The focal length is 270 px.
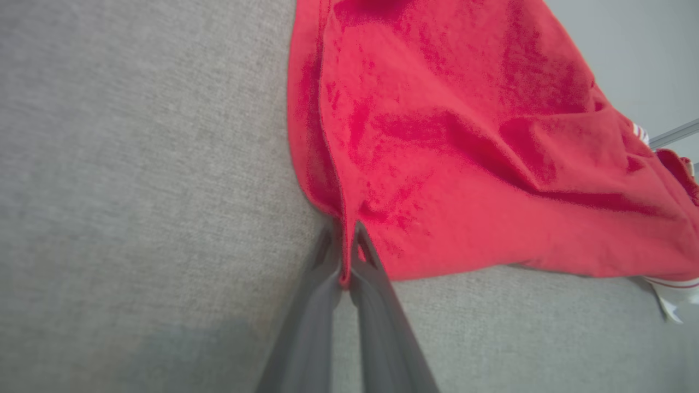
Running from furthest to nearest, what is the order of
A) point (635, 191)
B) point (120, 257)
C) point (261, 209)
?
point (635, 191) → point (261, 209) → point (120, 257)

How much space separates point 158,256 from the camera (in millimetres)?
77

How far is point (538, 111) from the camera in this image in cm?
15.9

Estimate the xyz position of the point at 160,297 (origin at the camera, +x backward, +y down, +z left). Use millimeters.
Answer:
(-75, 30, 52)

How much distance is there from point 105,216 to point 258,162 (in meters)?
0.047

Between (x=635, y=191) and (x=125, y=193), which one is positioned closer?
(x=125, y=193)

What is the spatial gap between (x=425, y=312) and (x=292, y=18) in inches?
5.72

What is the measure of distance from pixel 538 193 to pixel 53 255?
0.677ft

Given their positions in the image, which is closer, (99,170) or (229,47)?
(99,170)

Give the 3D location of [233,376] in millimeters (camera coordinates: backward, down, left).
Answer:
(-77, 54, 33)

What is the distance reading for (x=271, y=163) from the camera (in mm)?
100

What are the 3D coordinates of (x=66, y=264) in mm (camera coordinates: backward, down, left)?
(-68, 19, 73)

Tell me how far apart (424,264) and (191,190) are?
0.090 metres

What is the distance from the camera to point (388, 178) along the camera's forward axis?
0.379 ft

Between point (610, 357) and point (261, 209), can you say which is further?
point (610, 357)

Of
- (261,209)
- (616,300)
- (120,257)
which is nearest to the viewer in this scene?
(120,257)

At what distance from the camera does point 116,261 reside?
73 mm

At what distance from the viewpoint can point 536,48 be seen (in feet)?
0.505

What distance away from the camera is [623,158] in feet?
0.525

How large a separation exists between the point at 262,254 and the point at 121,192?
45 mm

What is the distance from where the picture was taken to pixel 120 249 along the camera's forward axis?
0.242 ft

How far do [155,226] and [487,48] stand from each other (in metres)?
0.187

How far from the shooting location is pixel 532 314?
0.139 m
